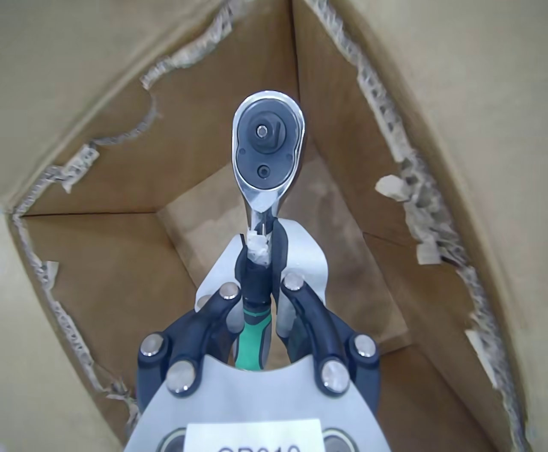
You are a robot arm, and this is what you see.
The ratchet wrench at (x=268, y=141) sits 3 in from the camera.
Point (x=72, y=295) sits 6 in from the camera.
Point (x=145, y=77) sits 4 in from the camera.
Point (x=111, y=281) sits 7 in from the camera.
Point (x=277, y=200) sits 4 in from the camera.
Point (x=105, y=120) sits 5 in from the camera.
